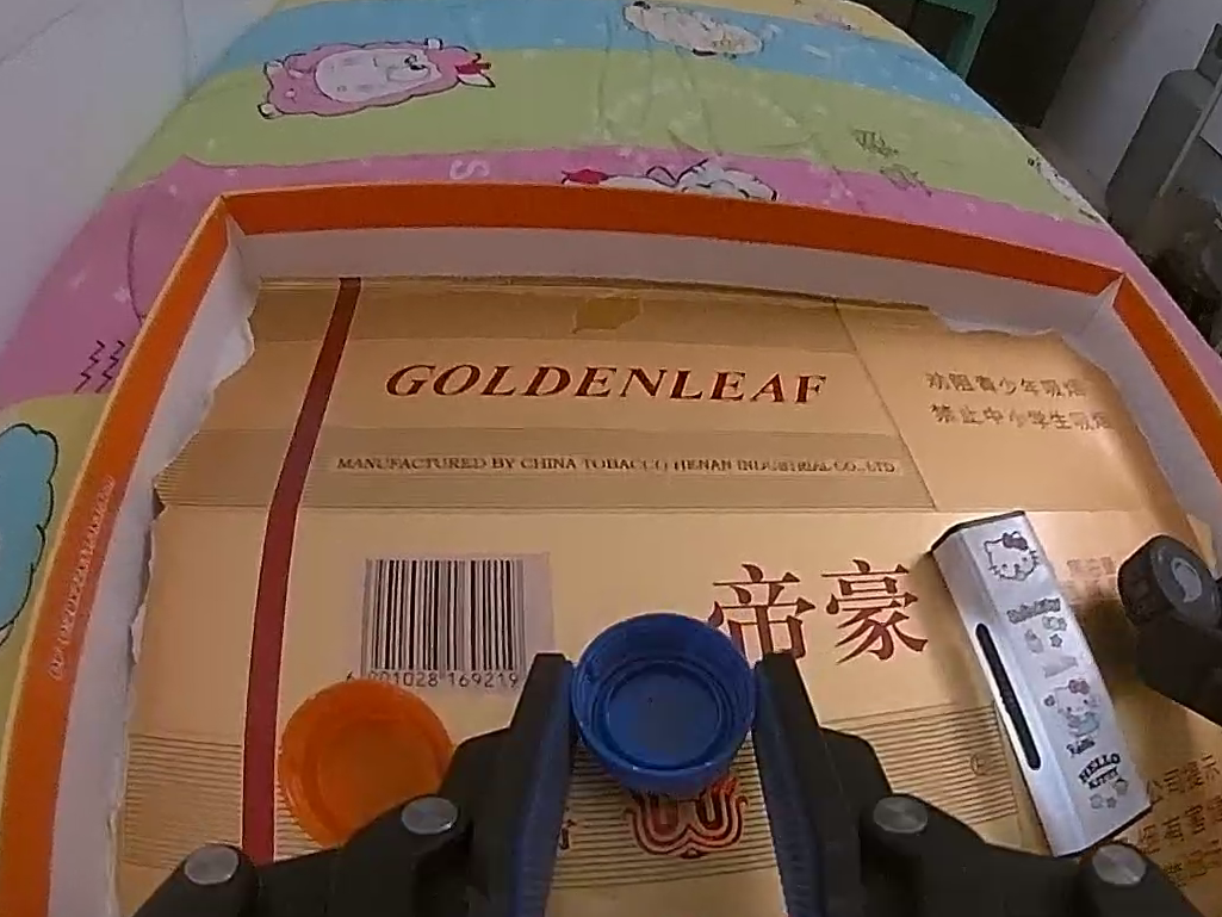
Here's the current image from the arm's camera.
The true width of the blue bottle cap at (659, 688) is 3 centimetres.
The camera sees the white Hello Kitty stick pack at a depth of 14 centimetres.
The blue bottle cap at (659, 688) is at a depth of 12 centimetres.
